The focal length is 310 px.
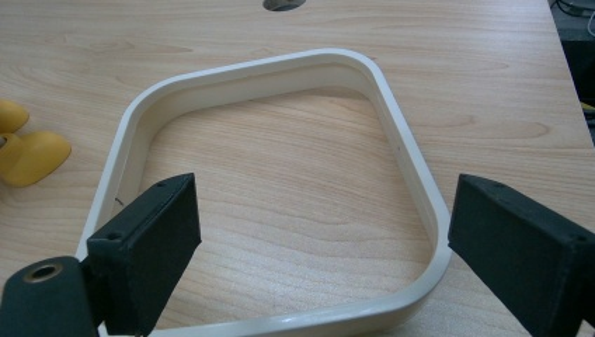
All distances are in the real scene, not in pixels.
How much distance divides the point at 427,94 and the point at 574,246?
18.1 centimetres

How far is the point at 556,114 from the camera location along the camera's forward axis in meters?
0.196

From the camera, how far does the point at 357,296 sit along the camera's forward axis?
146mm

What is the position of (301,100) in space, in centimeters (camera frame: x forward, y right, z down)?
(23.4, 0.4, -5.3)

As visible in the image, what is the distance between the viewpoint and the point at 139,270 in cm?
6.4

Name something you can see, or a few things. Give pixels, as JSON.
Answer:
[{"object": "cream rounded-square plastic ring", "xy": [281, 77]}]

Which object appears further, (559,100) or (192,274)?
(559,100)

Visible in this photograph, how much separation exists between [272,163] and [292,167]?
1.4 centimetres

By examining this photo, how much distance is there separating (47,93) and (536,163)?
0.400 m

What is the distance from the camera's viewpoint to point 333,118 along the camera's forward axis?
217 mm

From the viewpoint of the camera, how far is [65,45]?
340 mm

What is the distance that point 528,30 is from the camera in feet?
0.818

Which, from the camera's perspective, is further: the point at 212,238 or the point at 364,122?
the point at 364,122

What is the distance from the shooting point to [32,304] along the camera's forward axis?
0.167 ft

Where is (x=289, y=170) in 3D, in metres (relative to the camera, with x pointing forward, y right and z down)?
(0.195, -0.004, 0.001)

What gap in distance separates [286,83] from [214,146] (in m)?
0.073

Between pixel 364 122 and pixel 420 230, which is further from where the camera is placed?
pixel 364 122

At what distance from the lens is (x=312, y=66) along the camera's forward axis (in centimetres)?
21.8
